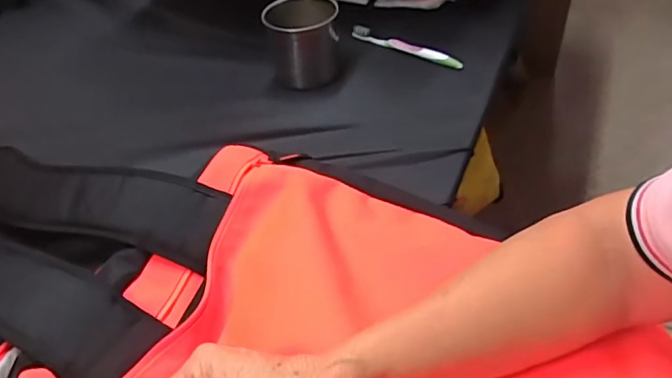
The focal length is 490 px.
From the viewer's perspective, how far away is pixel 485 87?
0.672 metres

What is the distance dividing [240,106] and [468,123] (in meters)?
0.300

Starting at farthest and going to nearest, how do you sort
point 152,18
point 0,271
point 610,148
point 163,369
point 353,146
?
point 610,148 > point 152,18 > point 353,146 > point 0,271 > point 163,369

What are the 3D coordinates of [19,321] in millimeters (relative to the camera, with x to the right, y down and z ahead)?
(-244, 102, 363)

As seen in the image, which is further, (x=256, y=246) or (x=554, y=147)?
(x=554, y=147)

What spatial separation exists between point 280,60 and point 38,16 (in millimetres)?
537

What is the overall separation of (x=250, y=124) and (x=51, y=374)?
1.213 feet

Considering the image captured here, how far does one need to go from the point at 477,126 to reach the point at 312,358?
393 mm

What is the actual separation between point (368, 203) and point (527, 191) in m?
1.398

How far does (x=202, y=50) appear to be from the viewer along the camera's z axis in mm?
770

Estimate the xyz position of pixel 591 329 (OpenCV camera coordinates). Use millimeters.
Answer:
(170, 93, 339)

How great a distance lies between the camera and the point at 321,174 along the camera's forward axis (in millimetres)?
502

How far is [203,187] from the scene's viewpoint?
0.475 metres

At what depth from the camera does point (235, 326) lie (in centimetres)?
39.7

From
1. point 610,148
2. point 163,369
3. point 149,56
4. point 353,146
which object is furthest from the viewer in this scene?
point 610,148

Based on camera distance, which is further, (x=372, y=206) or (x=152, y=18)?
(x=152, y=18)

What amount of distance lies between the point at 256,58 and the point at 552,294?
1.839ft

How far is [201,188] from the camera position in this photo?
0.473 metres

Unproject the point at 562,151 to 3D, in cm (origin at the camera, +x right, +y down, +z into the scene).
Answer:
(79.1, -13.3, 178.1)

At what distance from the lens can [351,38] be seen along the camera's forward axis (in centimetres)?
75.5

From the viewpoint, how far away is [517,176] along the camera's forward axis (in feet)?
5.618

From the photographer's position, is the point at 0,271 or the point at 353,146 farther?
the point at 353,146

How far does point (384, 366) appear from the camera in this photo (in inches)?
11.69
